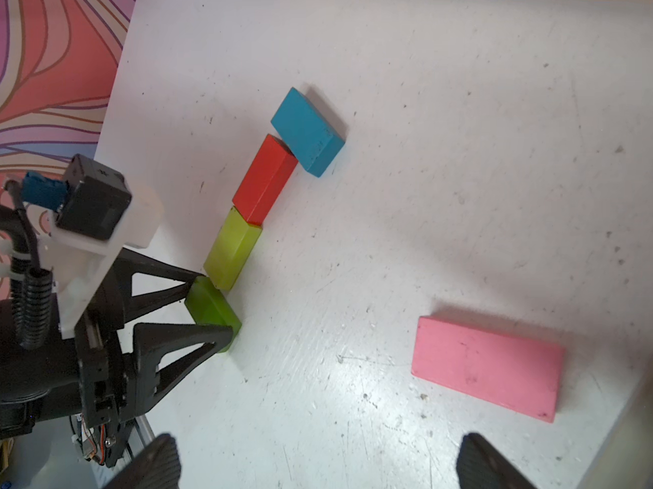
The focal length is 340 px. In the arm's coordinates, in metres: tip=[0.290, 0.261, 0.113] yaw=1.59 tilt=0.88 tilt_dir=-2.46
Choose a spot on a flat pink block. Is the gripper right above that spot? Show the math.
Flat pink block: pixel (487, 374)
Where the gripper would land: (443, 396)
Offset right in the image ≈ 0.025 m
Offset up in the image ≈ 0.014 m
Image right, in the arm's axes = (cos(yaw), sin(yaw)) = (cos(1.59), sin(1.59)) = (-0.019, 1.000)
Image up, in the arm's axes = (-sin(yaw), cos(yaw)) = (-1.000, -0.019)
Move = offset right * image right + offset up * image up = 0.025 * (-0.019, 1.000) + 0.014 * (-1.000, -0.019) = (-0.014, 0.025) m
Target = tip + move = (0.290, 0.261) + (-0.014, 0.025) = (0.276, 0.286) m
Distance to move = sqrt((-0.014)^2 + 0.025^2) = 0.029 m
Lined up (within 0.02 m)? 0.029 >= 0.02, so no
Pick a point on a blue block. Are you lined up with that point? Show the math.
Blue block: pixel (307, 133)
Where the gripper would land: (443, 396)
Offset right in the image ≈ -0.078 m
Offset up in the image ≈ 0.158 m
Image right, in the arm's axes = (cos(yaw), sin(yaw)) = (cos(1.59), sin(1.59)) = (-0.019, 1.000)
Image up, in the arm's axes = (-sin(yaw), cos(yaw)) = (-1.000, -0.019)
Move = offset right * image right + offset up * image up = -0.078 * (-0.019, 1.000) + 0.158 * (-1.000, -0.019) = (-0.157, -0.081) m
Target = tip + move = (0.290, 0.261) + (-0.157, -0.081) = (0.133, 0.180) m
Distance to move = sqrt((-0.157)^2 + (-0.081)^2) = 0.177 m
Lined up (within 0.02 m)? 0.177 >= 0.02, so no
